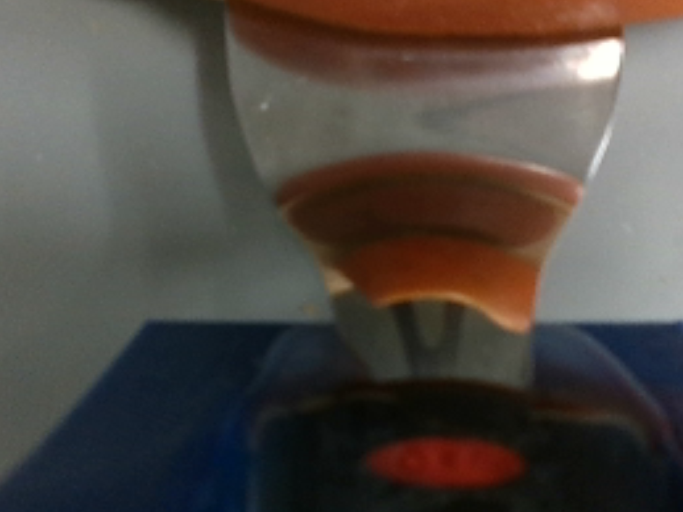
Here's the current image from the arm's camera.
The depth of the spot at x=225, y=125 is 4.1 inches.
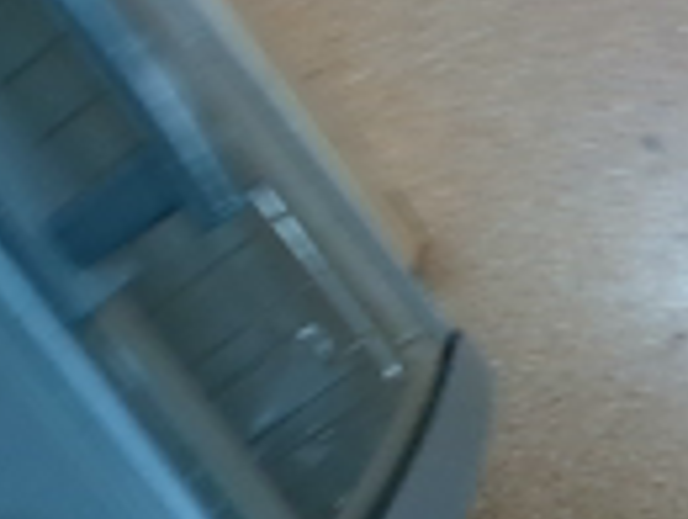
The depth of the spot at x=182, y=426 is 13.0 inches.
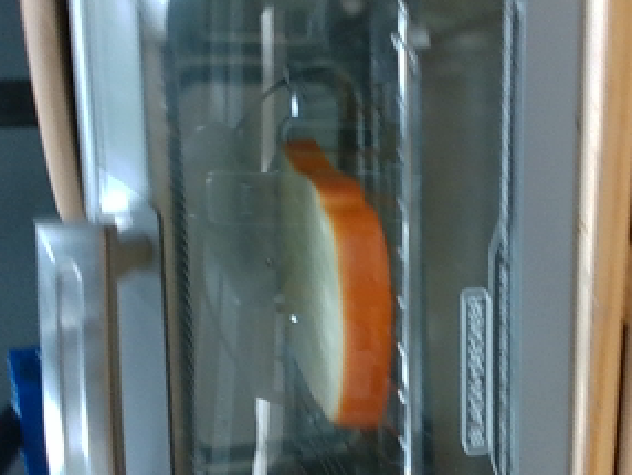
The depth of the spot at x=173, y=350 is 10.2 inches.
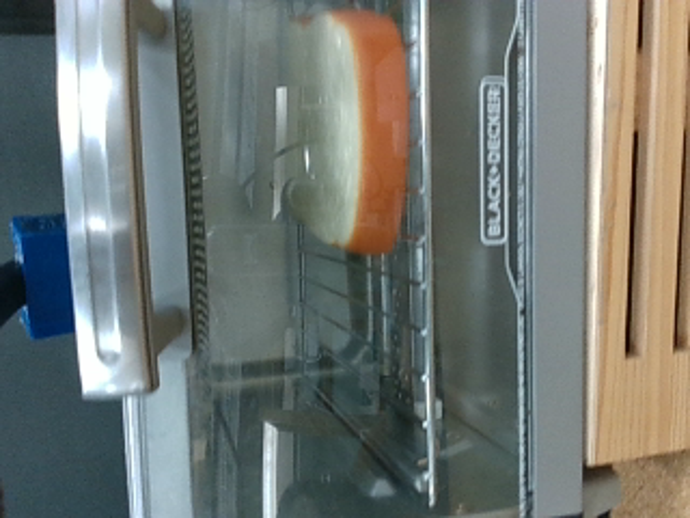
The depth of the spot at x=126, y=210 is 7.5 inches.
